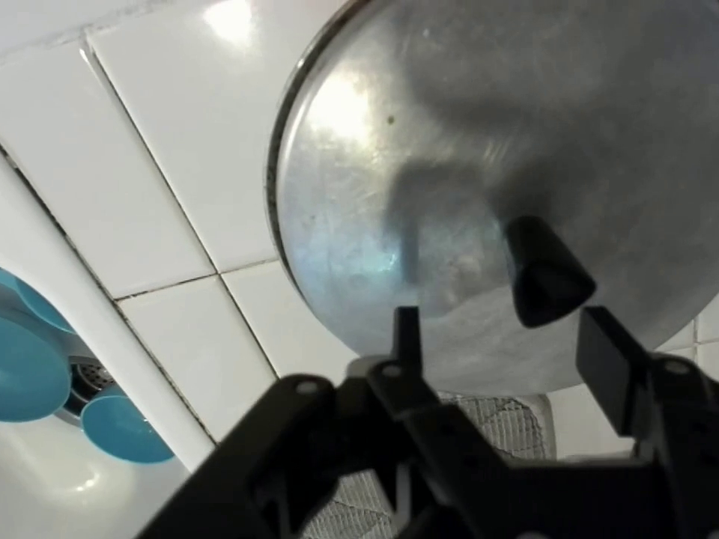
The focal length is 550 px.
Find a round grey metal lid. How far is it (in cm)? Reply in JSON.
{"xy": [481, 113], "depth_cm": 14.7}
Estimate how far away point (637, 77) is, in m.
0.145
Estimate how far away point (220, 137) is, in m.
0.226
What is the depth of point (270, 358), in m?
0.293
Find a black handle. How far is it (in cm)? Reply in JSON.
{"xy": [552, 283], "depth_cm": 14.5}
